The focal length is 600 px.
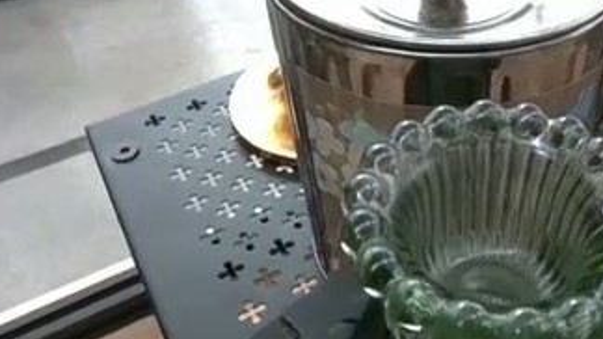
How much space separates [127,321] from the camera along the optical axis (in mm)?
343

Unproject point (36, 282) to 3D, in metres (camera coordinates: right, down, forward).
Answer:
(-0.572, 0.250, 1.465)

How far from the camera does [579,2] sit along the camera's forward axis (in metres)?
0.11

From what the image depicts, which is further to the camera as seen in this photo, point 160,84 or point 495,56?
point 160,84

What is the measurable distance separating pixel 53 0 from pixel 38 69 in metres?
0.45

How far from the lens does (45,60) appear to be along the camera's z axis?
7.030ft

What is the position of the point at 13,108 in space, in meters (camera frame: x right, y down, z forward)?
(-0.828, -0.177, 1.973)

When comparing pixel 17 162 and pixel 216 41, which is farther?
pixel 216 41

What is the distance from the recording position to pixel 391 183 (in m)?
0.08

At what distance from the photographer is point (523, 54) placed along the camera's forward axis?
9.8 centimetres

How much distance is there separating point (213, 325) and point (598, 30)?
4.88 inches

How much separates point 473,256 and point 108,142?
0.567 ft

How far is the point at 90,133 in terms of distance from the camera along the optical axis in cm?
24.0

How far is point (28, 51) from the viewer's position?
86.72 inches

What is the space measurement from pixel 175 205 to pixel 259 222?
0.098ft

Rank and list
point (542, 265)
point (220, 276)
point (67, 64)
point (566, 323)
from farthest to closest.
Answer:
point (67, 64) > point (220, 276) > point (542, 265) > point (566, 323)

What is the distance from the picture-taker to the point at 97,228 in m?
1.55
